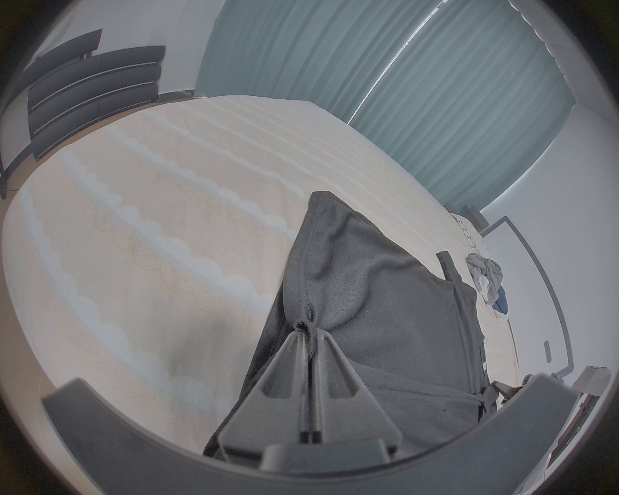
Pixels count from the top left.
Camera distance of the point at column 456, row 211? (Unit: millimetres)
Approximately 1490 mm.

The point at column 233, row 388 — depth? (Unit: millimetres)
It's about 81 mm away.

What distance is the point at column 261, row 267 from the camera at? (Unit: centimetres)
The point at column 261, row 267 sits about 13.8 cm away.

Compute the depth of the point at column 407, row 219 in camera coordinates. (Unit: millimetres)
That's 395 mm.

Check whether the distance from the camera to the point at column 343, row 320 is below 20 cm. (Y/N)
Y

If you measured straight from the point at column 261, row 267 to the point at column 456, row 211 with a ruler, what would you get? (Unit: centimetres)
That's roughly 221.6 cm.

